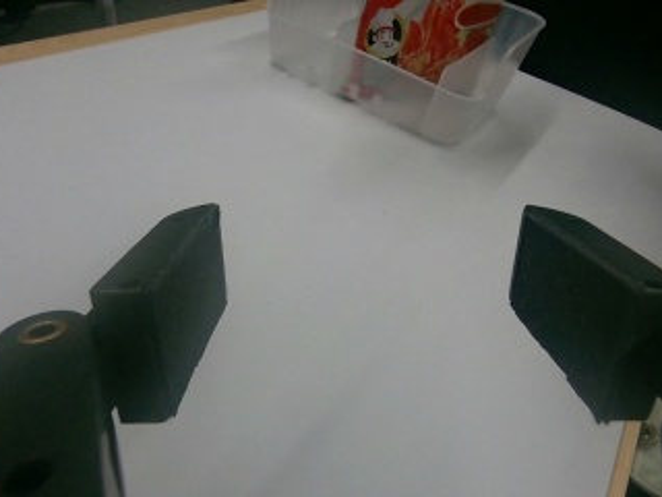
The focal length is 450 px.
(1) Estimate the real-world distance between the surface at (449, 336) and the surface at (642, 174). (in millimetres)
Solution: Close to 319 millimetres.
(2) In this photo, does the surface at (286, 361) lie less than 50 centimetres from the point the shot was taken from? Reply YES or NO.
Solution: YES
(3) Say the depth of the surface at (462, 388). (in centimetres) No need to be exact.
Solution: It's about 23 centimetres away.
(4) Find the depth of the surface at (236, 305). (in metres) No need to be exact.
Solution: 0.24 metres from the camera.
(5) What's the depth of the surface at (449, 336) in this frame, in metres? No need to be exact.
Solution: 0.25 metres.
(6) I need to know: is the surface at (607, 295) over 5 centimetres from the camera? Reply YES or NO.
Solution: YES
